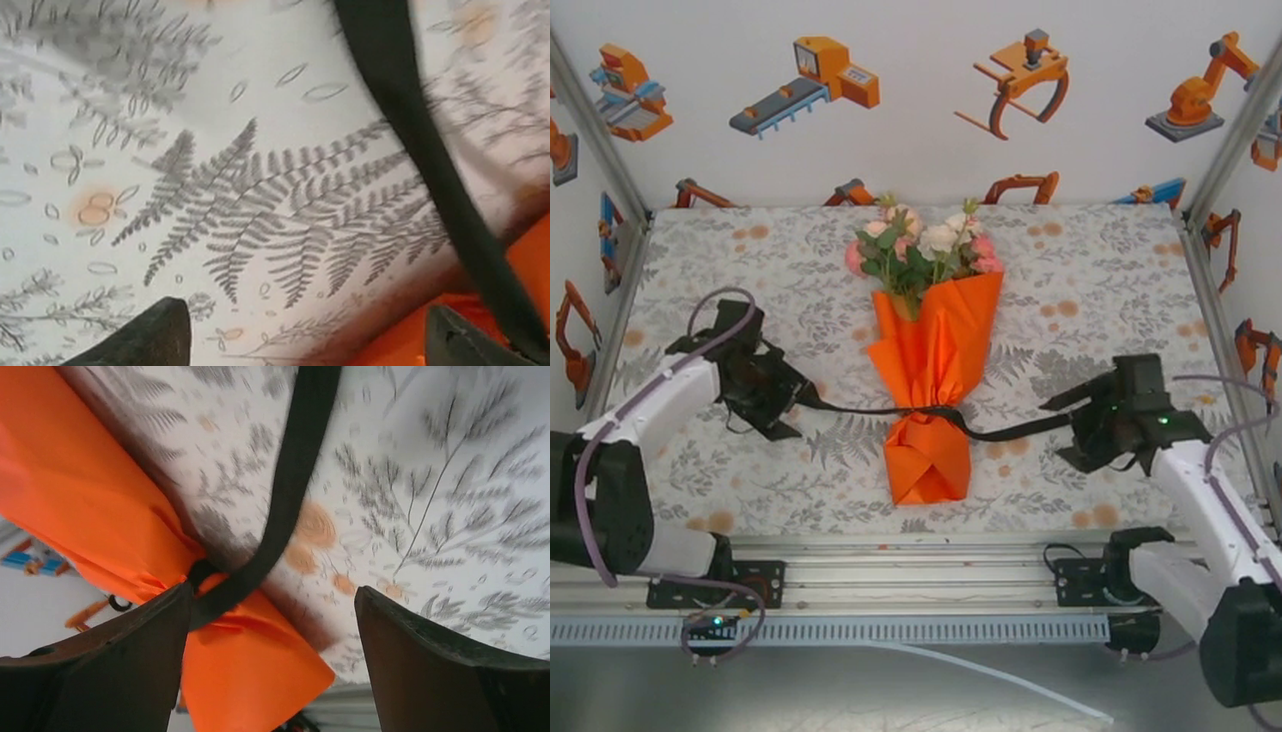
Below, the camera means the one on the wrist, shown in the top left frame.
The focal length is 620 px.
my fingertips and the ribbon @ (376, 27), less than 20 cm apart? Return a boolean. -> True
